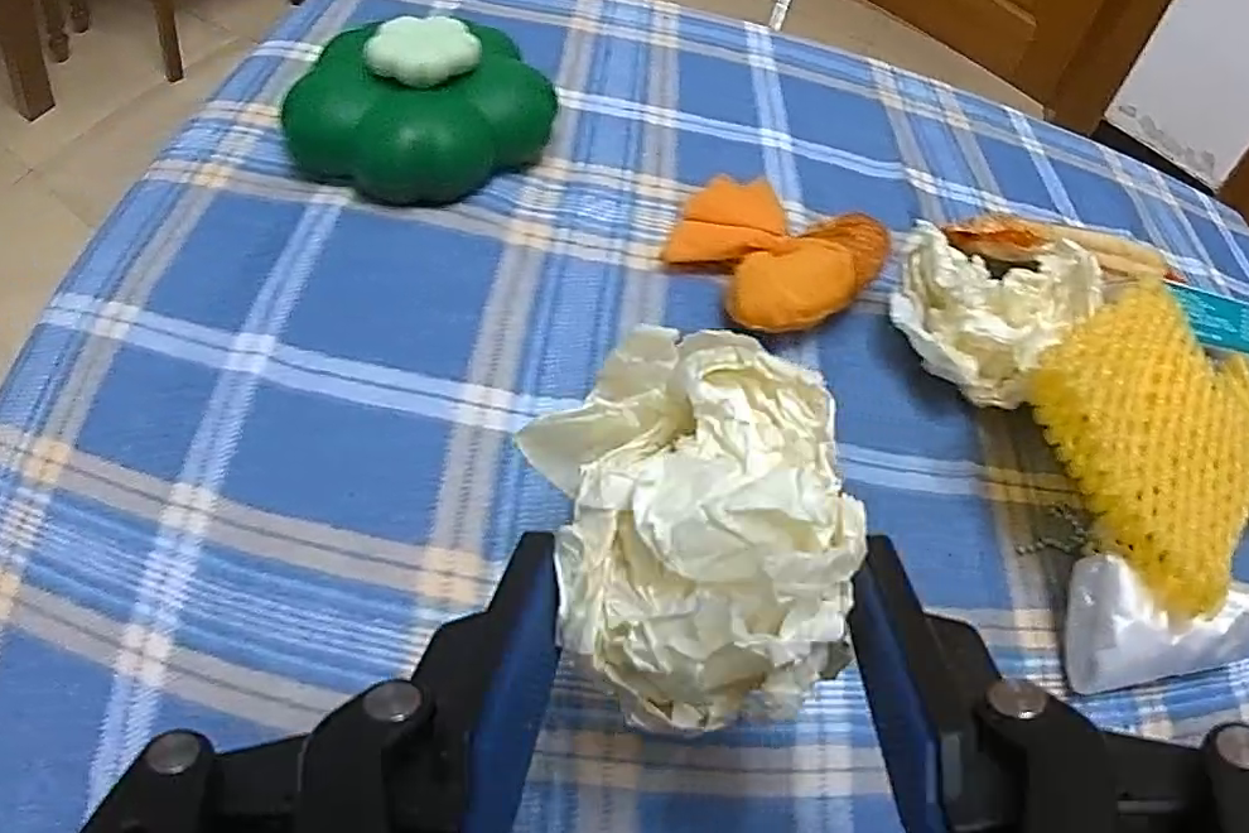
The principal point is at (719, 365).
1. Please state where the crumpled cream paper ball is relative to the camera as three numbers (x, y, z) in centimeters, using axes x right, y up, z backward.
(0.0, -2.2, -10.1)
